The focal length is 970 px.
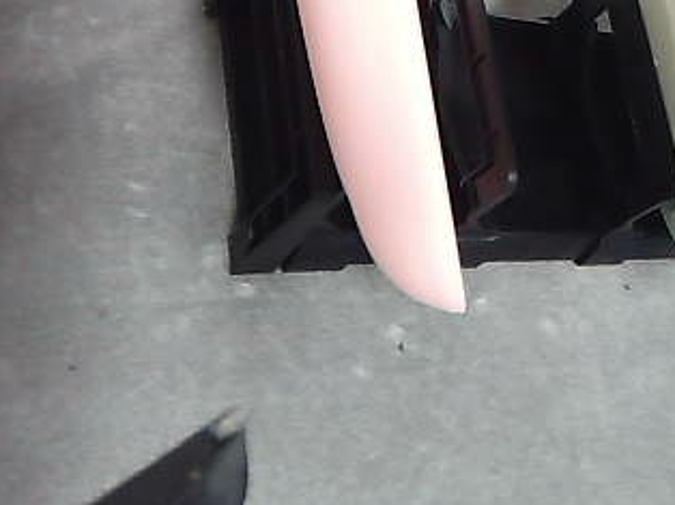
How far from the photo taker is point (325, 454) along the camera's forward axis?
35.9 centimetres

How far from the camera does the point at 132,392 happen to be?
0.342 m

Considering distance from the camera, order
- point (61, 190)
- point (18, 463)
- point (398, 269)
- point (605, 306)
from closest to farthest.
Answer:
point (398, 269), point (18, 463), point (61, 190), point (605, 306)

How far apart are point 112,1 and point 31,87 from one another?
49 mm

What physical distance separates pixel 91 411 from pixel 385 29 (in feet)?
0.574

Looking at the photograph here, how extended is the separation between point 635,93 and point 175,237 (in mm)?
190

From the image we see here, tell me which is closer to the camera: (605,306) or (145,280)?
(145,280)

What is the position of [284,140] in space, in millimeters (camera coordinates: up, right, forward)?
(37, -17, 328)

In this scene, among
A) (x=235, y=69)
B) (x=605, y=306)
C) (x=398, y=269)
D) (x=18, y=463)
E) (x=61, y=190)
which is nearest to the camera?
(x=398, y=269)

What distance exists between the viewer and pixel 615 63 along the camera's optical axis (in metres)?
0.414

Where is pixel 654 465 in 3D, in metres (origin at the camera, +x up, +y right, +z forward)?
(-0.092, 0.135, 0.409)

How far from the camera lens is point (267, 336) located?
0.365m

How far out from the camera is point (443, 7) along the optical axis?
39.3cm

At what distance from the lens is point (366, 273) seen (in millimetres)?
388

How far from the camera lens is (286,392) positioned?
14.23 inches

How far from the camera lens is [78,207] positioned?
355 mm

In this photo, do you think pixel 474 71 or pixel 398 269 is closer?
pixel 398 269

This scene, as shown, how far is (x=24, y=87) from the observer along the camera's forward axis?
0.361m

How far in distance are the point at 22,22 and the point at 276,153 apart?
4.25 inches

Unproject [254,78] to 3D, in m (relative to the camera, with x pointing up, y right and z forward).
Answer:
(0.064, -0.030, 0.362)

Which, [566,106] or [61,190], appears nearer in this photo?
[61,190]

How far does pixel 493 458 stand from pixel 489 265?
0.081 m

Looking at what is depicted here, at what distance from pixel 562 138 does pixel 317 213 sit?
16.2 centimetres
